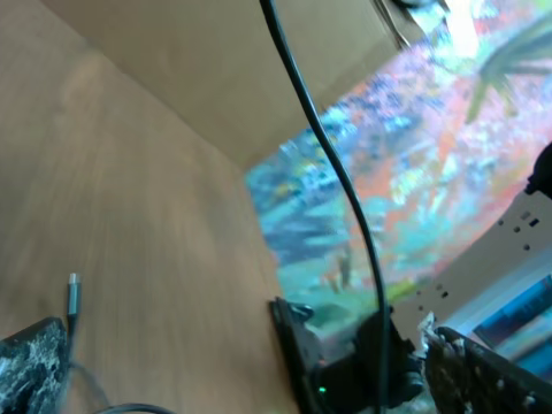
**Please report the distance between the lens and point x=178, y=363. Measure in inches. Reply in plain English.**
In camera coordinates, point x=178, y=363 has a depth of 13.6 inches.

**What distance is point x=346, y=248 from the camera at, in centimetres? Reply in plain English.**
The camera is separated from point x=346, y=248 by 125.8 centimetres.

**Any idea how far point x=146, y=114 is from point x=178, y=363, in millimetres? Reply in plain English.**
The direct distance between point x=146, y=114 and point x=178, y=363 works out to 448 millimetres.

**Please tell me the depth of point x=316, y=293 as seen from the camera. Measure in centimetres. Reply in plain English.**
From the viewpoint of this photo, point x=316, y=293 is 139.0 centimetres away.

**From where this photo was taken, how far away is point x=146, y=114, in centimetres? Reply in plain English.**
Point x=146, y=114 appears at a camera distance of 63.9 centimetres.

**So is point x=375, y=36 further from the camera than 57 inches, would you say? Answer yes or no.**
No

